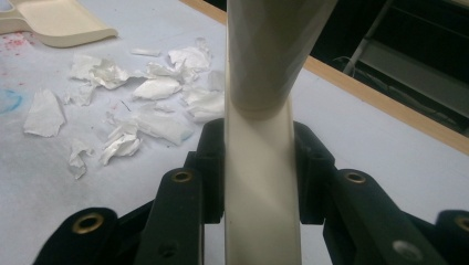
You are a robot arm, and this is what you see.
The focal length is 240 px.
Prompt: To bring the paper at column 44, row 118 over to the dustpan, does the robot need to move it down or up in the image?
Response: up

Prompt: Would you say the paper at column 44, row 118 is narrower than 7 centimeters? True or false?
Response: true

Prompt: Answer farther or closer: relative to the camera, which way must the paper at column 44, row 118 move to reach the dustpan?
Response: farther

